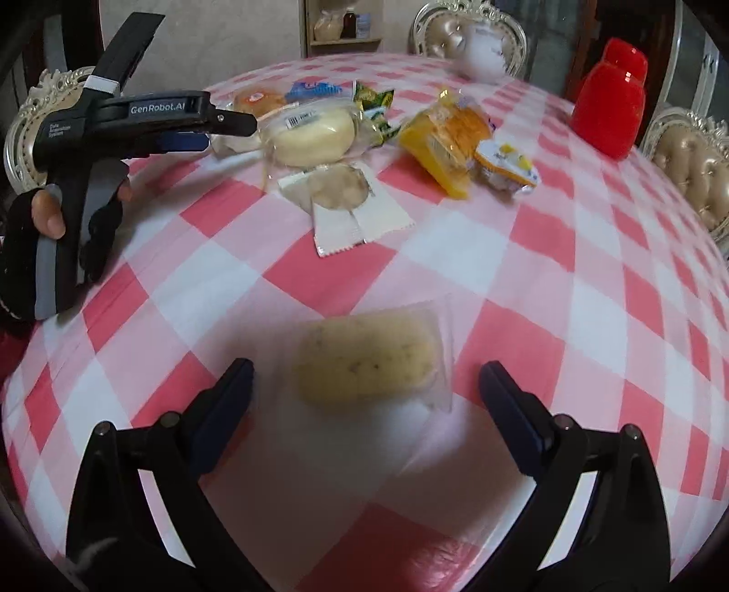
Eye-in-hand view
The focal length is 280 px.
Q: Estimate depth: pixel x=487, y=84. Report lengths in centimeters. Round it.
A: 46 cm.
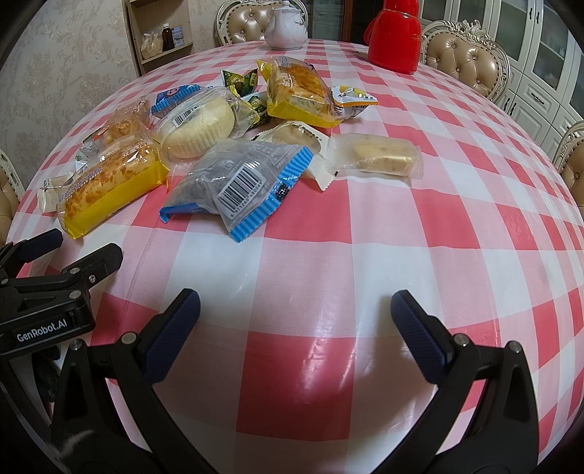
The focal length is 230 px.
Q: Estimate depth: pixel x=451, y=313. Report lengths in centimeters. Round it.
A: 10 cm.
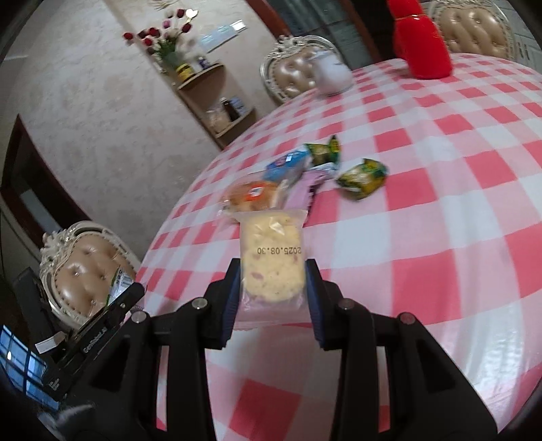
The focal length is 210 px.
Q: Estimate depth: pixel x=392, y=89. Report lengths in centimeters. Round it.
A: 37 cm.
